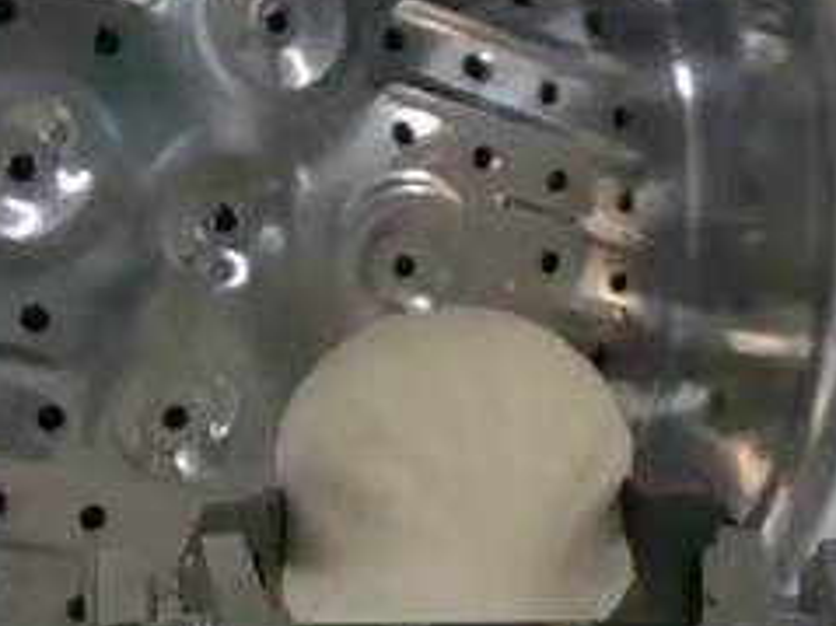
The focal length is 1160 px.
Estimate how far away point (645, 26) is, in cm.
32.5
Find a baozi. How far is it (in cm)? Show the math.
Location: (445, 463)
Edge pixels: (277, 469), (631, 463)
Span in pixels = sqrt((631 - 277)^2 + (469 - 463)^2) = 354 px
Physical span ≈ 7.0 cm
Distance from the camera = focal length * physical span / span in pixels = 1160 * 7.0 / 354 = 22.9 cm
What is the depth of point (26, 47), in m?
0.270
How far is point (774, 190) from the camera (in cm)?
30.8
